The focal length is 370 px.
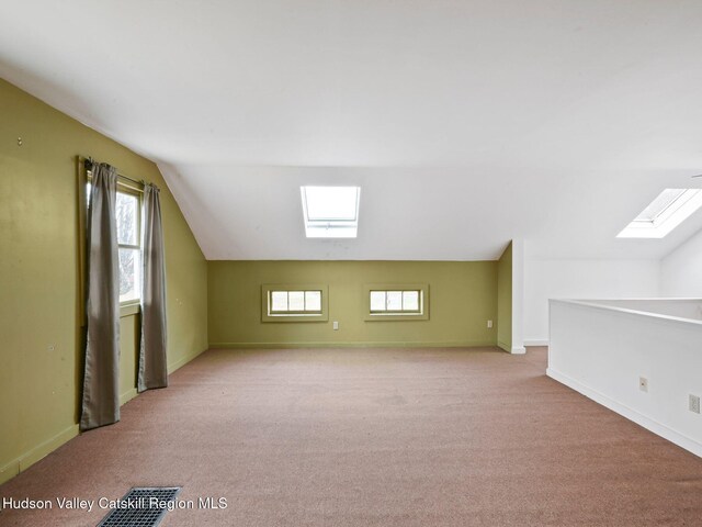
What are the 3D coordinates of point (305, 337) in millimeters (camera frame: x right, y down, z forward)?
(-669, 1088, 5453)

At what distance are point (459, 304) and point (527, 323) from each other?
1.03 metres

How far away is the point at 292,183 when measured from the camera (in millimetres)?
4199

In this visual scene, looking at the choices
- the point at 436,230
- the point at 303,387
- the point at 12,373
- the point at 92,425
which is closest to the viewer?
the point at 12,373

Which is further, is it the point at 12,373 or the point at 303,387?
the point at 303,387

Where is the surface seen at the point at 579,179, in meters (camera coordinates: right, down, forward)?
(2.60, -0.95, 4.22)

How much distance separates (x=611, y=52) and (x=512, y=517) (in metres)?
2.34

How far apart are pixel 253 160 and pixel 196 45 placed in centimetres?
194

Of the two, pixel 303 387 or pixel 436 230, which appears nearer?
pixel 303 387

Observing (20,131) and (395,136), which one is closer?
(20,131)

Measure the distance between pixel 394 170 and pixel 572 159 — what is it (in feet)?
5.66

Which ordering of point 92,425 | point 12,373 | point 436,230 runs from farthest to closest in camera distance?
1. point 436,230
2. point 92,425
3. point 12,373

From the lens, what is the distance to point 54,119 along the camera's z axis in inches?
99.1

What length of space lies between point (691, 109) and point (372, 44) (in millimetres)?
2261

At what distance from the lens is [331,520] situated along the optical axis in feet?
5.99

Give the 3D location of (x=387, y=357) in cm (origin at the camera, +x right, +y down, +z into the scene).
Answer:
(49, 124, 492)

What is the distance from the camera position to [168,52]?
1825 mm

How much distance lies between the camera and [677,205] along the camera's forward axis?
4.96 m

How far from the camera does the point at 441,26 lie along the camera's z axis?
5.37 ft

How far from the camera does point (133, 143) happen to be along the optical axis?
323cm

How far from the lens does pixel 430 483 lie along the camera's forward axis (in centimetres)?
212

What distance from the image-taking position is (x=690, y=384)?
2.53m

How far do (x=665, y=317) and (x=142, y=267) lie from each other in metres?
4.48
